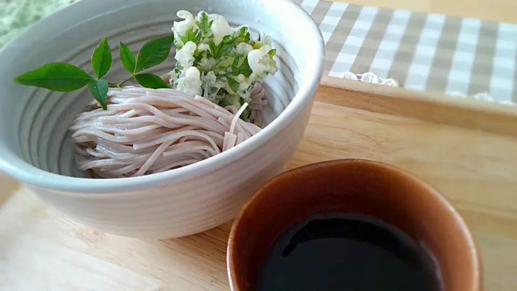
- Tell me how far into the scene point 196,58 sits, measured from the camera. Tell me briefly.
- Relative to the camera, point 196,58 sits at a depth of 0.356 meters.
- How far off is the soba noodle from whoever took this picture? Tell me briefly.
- Looking through the camera, the soba noodle is about 0.348 meters away.
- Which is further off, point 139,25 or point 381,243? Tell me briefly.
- Given point 139,25 and point 381,243, the farther one from the lens is point 139,25.
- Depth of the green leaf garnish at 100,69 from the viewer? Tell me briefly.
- The green leaf garnish at 100,69 has a depth from the camera of 0.354 meters.
